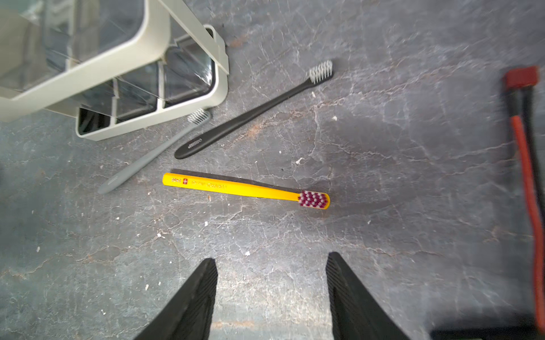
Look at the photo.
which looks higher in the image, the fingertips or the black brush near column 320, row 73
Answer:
The black brush near column 320, row 73.
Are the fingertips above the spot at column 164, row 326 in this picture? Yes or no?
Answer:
Yes.
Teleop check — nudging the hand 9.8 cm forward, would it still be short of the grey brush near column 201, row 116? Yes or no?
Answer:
Yes.
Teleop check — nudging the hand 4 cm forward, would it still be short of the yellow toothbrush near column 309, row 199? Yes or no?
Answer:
Yes.
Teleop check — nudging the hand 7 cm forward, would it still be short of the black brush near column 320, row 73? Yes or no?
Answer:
Yes.
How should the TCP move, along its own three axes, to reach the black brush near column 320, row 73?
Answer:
1.8 in right / 3.1 in up / 4.7 in forward.
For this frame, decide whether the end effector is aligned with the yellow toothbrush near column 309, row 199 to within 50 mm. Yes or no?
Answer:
Yes.
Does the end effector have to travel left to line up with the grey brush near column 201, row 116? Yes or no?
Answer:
Yes.
